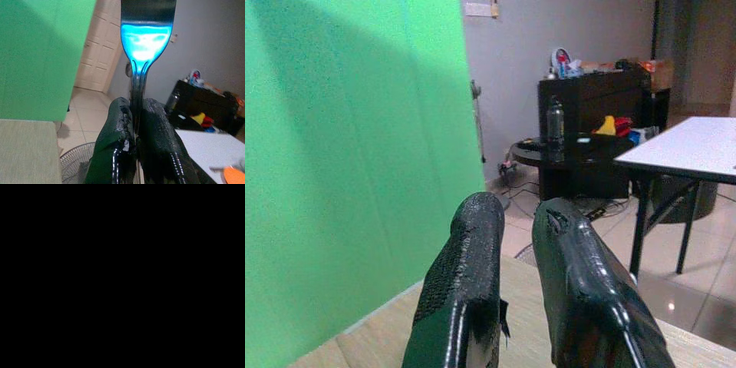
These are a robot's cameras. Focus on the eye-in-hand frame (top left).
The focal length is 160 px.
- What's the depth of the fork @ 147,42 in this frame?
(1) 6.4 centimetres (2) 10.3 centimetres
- 2
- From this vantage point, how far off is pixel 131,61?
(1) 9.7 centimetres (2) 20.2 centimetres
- 1
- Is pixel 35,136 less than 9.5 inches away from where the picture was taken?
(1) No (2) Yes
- 1
